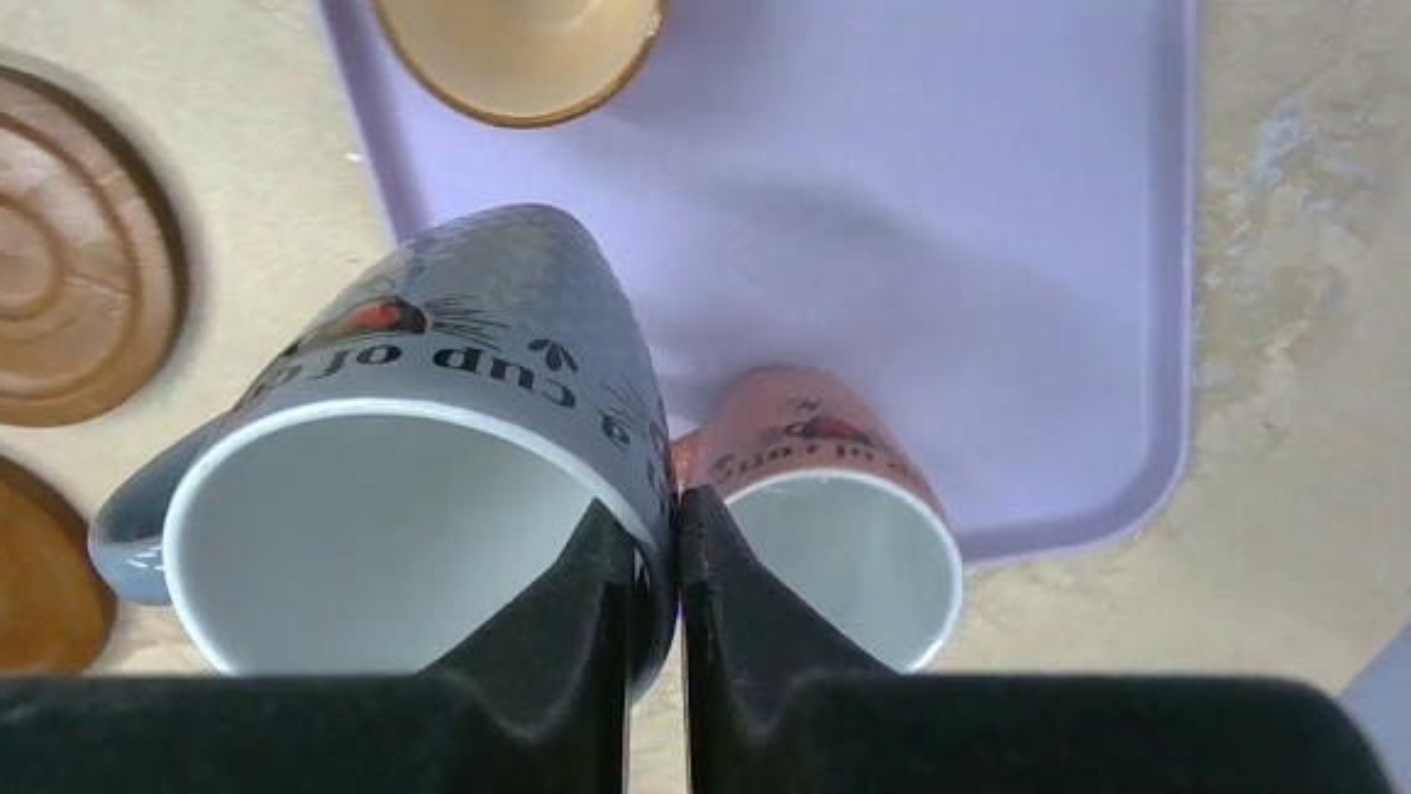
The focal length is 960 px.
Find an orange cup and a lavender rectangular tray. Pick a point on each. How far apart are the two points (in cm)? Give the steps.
Orange cup: at (836, 509), depth: about 29.0 cm
Lavender rectangular tray: at (897, 160), depth: about 27.0 cm
Gap in the image plane: about 10.1 cm
Depth gap = 29.0 - 27.0 = 2.0 cm
Total distance = sqrt(gap in the image plane^2 + depth gap^2) = sqrt(10.1^2 + 2.0^2) = 10.3 cm
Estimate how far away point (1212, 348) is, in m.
0.294
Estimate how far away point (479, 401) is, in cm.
11.2
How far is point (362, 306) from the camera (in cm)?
13.3
